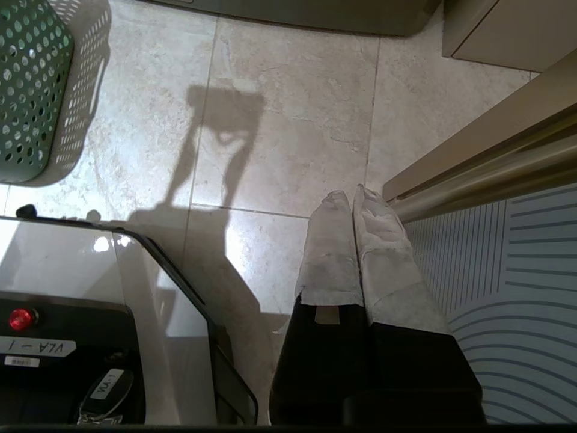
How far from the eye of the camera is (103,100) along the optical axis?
2.593 feet

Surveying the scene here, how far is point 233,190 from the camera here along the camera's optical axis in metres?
0.777

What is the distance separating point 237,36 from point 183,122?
0.213 m

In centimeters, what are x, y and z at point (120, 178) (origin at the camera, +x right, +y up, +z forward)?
(-32.7, 7.5, 77.8)

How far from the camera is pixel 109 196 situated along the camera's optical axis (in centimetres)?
77.4

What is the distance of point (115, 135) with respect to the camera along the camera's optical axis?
2.575 feet

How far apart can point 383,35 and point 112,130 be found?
0.588 m

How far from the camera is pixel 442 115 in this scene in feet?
2.594

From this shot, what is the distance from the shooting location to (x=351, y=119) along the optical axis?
78.9cm

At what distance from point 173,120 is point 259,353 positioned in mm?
489

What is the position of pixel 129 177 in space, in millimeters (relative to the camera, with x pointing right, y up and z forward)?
(-310, 78, 778)

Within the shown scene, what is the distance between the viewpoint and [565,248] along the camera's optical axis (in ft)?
0.811

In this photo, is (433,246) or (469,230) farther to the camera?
(433,246)

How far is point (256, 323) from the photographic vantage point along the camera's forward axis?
753 mm

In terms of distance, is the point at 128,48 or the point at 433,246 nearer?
the point at 433,246

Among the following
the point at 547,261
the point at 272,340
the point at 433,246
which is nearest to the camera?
the point at 547,261

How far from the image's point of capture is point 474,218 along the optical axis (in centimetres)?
39.7

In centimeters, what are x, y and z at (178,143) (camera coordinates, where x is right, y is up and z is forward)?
(-21.8, 14.6, 78.4)

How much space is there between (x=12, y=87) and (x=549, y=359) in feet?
2.557

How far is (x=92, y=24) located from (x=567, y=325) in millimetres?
928

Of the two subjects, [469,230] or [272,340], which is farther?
[272,340]

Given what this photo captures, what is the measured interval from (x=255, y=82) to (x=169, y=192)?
0.924 feet

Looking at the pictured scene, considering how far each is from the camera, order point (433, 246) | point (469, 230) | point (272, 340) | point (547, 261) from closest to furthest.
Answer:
point (547, 261) → point (469, 230) → point (433, 246) → point (272, 340)
